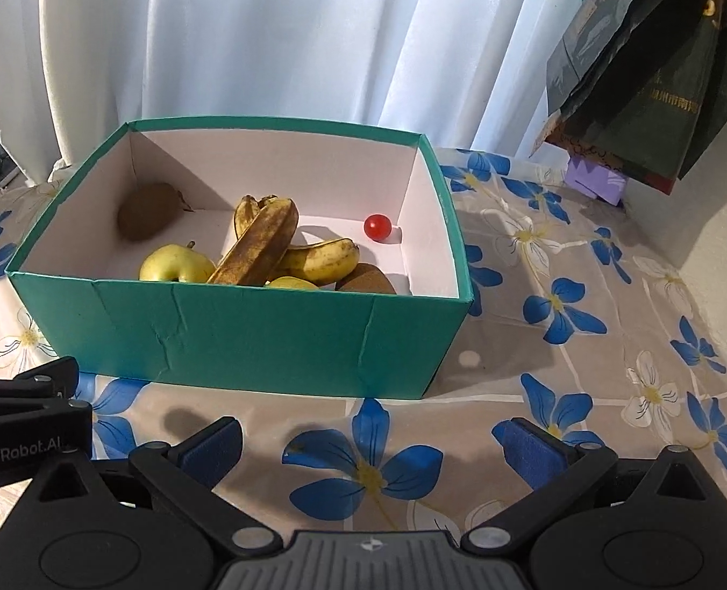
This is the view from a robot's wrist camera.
Question: In this picture, how far from the camera is the teal box at 270,333? Answer in a sentence.
Answer: The distance from the camera to the teal box at 270,333 is 21.9 centimeters.

Question: I'd like the distance from the camera to the spot at 637,42. Answer in a sentence.
Answer: The photo places the spot at 637,42 at a depth of 24.6 centimeters.

Question: Looking at this photo, is the spot at 589,147 or the spot at 444,457 farther from where the picture was taken? Answer in a sentence.
Answer: Seen from the camera, of the spot at 589,147 and the spot at 444,457 the further one is the spot at 589,147.

Question: How much distance lies between the teal box at 270,333 and the spot at 444,457, point to point? Answer in a sentence.
Answer: The teal box at 270,333 and the spot at 444,457 are 14.7 centimeters apart.

Question: Compute the depth of the spot at 449,59 in camera coordinates. Answer in a sentence.
Answer: In this image, the depth of the spot at 449,59 is roughly 48.6 centimeters.

Question: Please report the distance between the lens and the spot at 403,286. Answer in a sentence.
Answer: The spot at 403,286 sits 35.7 centimeters from the camera.

Question: Of the spot at 520,20 and the spot at 232,341, which is a longer way from the camera? Answer in a sentence.
Answer: As for the spot at 520,20 and the spot at 232,341, the farther away is the spot at 520,20.

